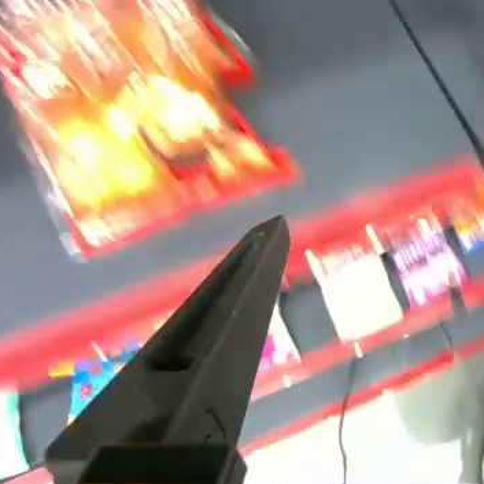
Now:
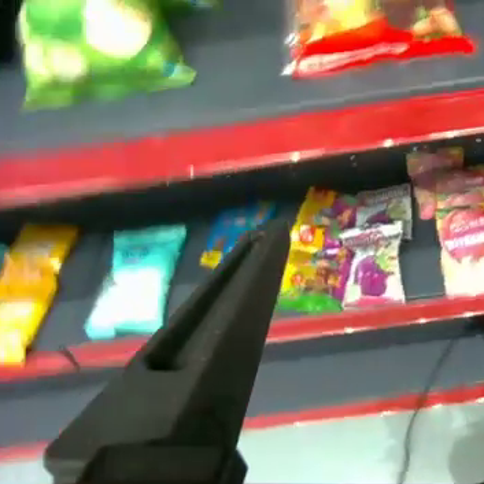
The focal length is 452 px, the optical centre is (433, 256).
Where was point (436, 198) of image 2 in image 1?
hidden
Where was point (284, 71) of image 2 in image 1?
[70, 249]
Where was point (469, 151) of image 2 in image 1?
hidden
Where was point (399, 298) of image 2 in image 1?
[292, 353]
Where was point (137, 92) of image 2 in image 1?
out of view
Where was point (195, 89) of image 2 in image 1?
out of view
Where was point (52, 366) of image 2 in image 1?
out of view
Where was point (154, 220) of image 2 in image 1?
out of view
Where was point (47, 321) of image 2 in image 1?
out of view
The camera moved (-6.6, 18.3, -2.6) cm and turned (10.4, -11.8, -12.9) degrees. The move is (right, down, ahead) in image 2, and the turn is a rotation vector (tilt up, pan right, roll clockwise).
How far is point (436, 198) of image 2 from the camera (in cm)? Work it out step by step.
Same point in image 1: hidden, so can't triangulate
Depth by eye ≈ 81.6 cm
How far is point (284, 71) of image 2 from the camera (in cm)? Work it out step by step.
Same point in image 1: (70, 249)
Lens distortion: small
Without the rotation = (70, 249) rotated by (-10.4, 11.8, 12.9) degrees = (203, 265)
Disparity in y = 265 - 71 = 194 px
Pixels from centre = 265 - 256 = 9 px
Depth = (focal length · move down - pixels from centre · move ahead) / disparity = (452 · 18.3 - 9 · (-2.6)) / 194 = (8271.6 - (-23.4)) / 194 = 8295 / 194 = 42.8 cm
